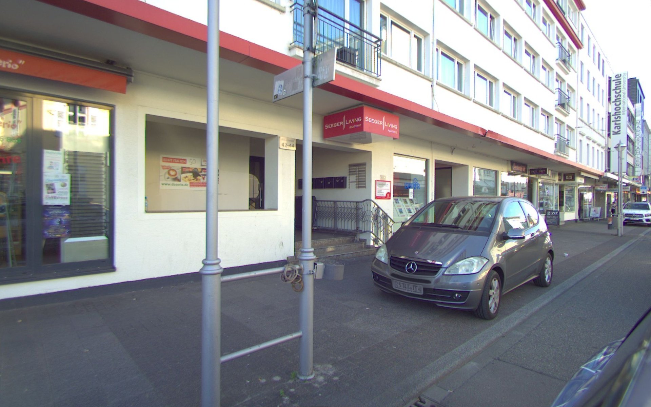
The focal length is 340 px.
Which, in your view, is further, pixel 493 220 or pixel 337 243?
pixel 337 243

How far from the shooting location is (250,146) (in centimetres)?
877

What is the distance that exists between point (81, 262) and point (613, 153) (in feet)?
151

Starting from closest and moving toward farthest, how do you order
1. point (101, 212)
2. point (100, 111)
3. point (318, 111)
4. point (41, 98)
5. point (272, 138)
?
point (318, 111) < point (41, 98) < point (101, 212) < point (100, 111) < point (272, 138)

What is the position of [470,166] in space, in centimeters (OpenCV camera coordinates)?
(579, -125, 1309)

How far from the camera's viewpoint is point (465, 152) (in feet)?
41.9

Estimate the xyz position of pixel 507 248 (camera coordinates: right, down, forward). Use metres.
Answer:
(2.59, 0.65, 4.67)

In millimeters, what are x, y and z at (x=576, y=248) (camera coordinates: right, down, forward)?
(8201, 1500, 10795)

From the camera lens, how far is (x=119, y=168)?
5.00 meters

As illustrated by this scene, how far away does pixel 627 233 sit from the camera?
627 inches

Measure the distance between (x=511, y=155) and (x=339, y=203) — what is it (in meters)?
9.81

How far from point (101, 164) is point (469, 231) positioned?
547cm

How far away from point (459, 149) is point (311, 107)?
1097 cm

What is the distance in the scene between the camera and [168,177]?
7.46m

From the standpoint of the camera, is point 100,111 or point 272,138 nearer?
point 100,111

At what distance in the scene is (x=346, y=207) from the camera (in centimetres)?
978

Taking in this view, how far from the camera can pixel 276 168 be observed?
278 inches

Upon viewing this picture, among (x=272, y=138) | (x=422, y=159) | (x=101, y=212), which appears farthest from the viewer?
(x=422, y=159)

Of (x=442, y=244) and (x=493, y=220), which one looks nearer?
(x=442, y=244)

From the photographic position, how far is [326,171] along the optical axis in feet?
34.1

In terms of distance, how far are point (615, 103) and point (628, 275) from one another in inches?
1512

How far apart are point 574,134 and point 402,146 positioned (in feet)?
74.7

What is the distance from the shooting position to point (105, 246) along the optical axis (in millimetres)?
5051
